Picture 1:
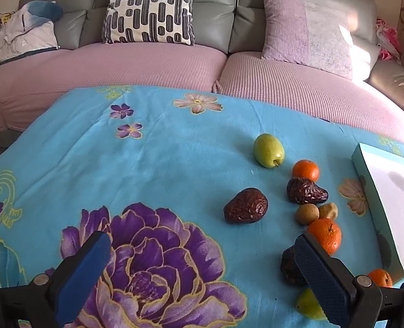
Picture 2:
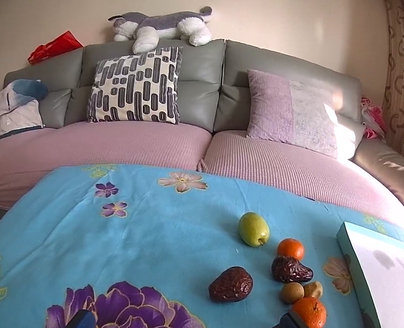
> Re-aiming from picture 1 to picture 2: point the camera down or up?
up
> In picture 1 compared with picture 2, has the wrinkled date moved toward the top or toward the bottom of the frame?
toward the top
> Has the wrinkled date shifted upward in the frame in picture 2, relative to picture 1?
no
